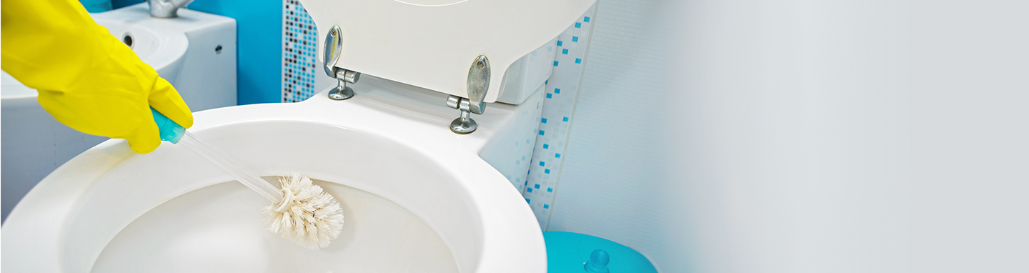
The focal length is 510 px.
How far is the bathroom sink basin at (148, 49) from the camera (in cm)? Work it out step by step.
Edge pixels: (97, 18), (174, 83)
Actual span ≈ 18.0 cm
Span in the image = sqrt((174 - 97)^2 + (83 - 18)^2) = 101 px
Depth = focal length * actual span / span in the image = 510 * 18.0 / 101 = 90.9 cm
